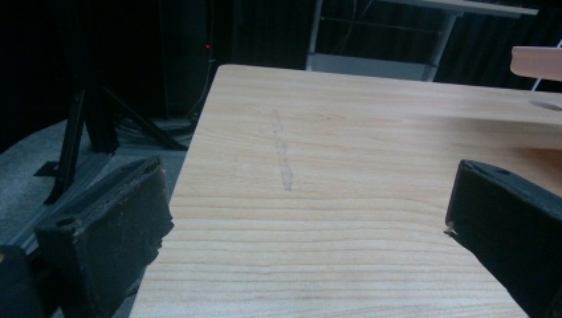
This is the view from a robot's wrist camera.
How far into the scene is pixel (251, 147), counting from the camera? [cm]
Estimated at 33.1 centimetres.
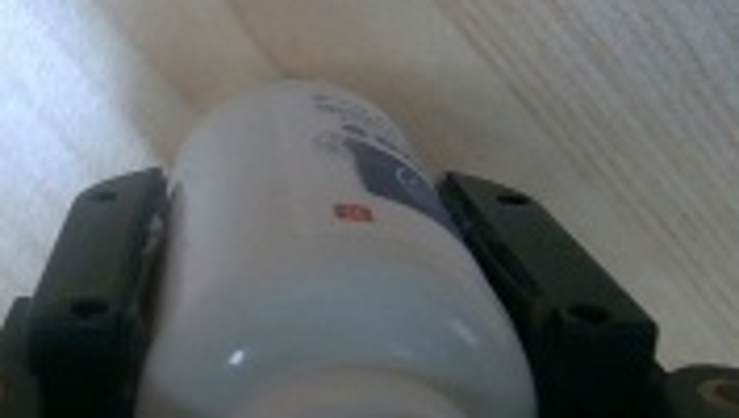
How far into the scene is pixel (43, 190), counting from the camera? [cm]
Estimated at 11.7 centimetres.
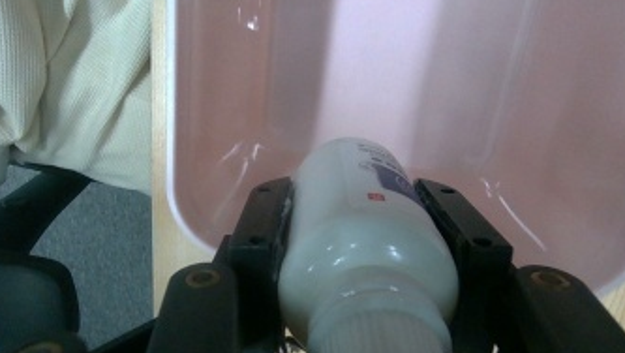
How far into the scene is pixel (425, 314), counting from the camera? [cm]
Estimated at 6.3 centimetres.
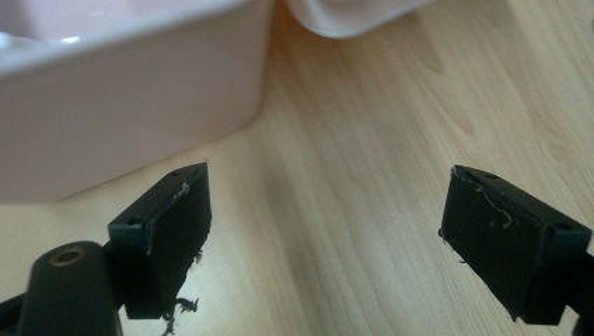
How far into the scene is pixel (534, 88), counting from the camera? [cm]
Estimated at 22.4 centimetres.
